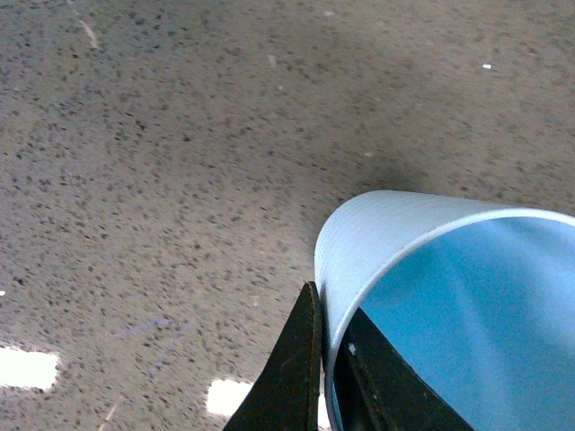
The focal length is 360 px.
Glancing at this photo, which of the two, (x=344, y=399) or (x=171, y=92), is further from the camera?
(x=171, y=92)

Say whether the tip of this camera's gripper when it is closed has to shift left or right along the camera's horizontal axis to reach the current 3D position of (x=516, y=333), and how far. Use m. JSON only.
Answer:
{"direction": "right", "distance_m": 0.063}

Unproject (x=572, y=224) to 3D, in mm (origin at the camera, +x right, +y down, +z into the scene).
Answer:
(58, 1, 72)

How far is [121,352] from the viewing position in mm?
163

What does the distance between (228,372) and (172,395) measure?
1.10 inches

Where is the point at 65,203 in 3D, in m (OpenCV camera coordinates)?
(-0.098, -0.008, 0.157)

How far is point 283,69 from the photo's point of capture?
0.533 ft

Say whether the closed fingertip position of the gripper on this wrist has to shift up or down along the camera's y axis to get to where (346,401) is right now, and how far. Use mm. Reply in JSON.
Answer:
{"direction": "down", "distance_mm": 17}

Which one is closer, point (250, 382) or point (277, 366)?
point (277, 366)

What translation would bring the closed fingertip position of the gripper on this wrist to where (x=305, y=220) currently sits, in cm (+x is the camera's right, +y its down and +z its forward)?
(-0.1, -2.1, 6.6)

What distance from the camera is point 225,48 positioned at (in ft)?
0.523

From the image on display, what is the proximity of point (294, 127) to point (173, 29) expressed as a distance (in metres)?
0.068

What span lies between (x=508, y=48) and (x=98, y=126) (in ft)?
0.643

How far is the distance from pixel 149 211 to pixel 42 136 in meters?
0.055

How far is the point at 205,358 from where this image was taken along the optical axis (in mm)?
167

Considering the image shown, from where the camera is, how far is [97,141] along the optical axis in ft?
0.514

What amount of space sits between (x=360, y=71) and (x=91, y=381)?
0.190 m

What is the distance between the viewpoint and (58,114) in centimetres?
15.4

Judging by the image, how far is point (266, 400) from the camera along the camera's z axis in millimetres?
60

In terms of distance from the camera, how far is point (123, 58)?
0.155 meters

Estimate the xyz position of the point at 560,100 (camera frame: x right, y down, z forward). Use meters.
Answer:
(0.136, -0.060, 0.177)

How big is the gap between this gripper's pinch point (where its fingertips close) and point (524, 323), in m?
0.066

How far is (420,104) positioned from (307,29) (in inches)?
2.48

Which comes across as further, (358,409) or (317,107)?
(317,107)

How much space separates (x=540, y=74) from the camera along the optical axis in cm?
17.5
